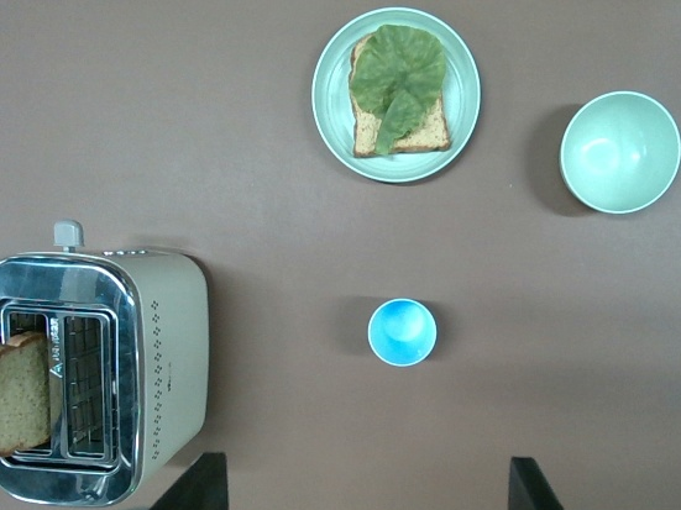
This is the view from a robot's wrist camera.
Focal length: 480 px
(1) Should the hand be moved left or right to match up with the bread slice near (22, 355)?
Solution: Left
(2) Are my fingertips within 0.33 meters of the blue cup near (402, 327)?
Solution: No
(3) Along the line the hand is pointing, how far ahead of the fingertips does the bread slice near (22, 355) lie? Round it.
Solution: 11 inches
